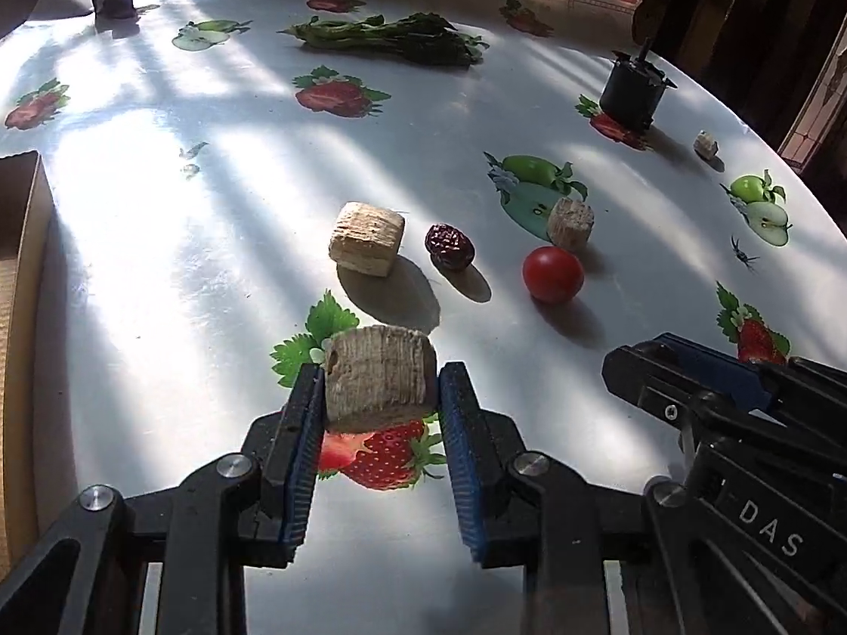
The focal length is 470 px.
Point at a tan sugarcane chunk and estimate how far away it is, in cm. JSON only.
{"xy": [378, 378], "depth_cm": 10.6}
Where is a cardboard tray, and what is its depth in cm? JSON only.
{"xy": [31, 230], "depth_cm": 18.3}
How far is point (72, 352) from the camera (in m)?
0.176
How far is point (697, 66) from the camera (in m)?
1.057
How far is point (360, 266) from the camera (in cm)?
21.9
